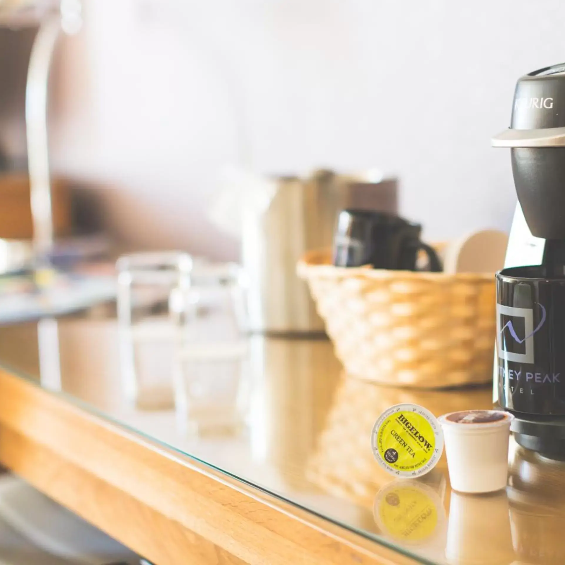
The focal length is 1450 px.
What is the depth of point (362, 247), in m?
1.281
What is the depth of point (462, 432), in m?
0.929
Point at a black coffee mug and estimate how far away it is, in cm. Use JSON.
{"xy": [562, 340], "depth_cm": 96.5}
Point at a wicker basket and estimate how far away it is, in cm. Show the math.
Location: (406, 321)
Endpoints: (300, 274), (493, 346)
Size in pixels = √((493 − 300)² + (346 − 274)²) = 206 px
Real size ≈ 17.0 cm
Distance = focal length × real size ÷ size in pixels = 1450 × 17.0 ÷ 206 = 119.7 cm
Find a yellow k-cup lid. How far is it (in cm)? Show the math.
Location: (407, 440)
Endpoints: (392, 406), (423, 474)
Size in pixels = √((423 − 392)² + (474 − 406)²) = 75 px
Real size ≈ 4.9 cm
Distance = focal length × real size ÷ size in pixels = 1450 × 4.9 ÷ 75 = 94.7 cm
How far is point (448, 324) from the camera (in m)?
1.181
